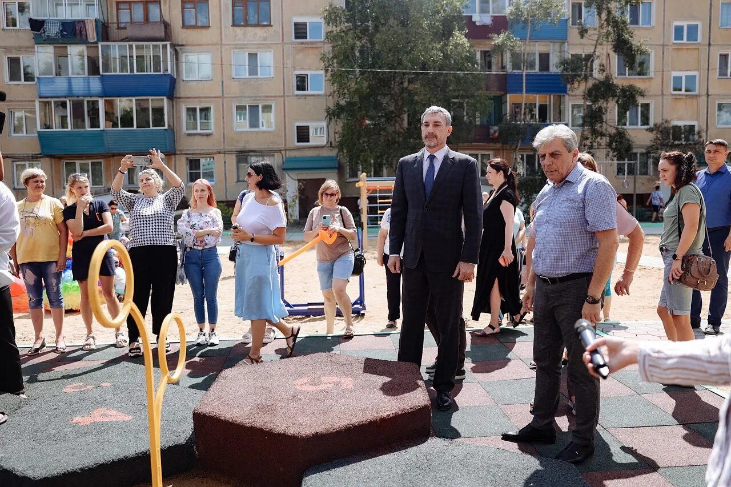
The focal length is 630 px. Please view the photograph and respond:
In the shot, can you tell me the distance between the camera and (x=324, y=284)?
715 centimetres

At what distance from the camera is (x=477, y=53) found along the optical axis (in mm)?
33688

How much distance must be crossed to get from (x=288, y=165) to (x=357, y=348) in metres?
26.8

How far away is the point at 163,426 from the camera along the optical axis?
3814 millimetres

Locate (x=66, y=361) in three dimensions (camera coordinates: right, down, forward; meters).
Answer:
(-2.92, 1.15, 6.13)

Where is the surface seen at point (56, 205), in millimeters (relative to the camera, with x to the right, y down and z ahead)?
(-3194, -390, 6496)

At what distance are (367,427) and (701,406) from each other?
2.52 metres

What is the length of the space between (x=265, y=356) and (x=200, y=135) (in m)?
28.4

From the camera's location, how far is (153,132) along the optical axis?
1224 inches

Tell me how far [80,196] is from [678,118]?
114 ft

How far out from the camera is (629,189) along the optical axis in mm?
33625

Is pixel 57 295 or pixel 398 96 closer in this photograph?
pixel 57 295

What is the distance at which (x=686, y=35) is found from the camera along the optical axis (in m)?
34.1

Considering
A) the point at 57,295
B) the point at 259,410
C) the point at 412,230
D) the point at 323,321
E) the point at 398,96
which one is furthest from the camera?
the point at 398,96

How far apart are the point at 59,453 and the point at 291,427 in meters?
1.31

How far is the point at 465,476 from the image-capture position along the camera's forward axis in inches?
122

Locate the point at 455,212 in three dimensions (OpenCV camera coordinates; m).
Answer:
(0.65, -0.23, 4.55)

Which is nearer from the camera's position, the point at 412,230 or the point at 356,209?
the point at 412,230

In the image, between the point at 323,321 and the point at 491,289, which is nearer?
the point at 491,289

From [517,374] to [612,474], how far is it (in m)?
1.90

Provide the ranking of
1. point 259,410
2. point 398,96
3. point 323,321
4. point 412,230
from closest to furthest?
point 259,410, point 412,230, point 323,321, point 398,96

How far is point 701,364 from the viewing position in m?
1.66

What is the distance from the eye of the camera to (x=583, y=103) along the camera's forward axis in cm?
3219
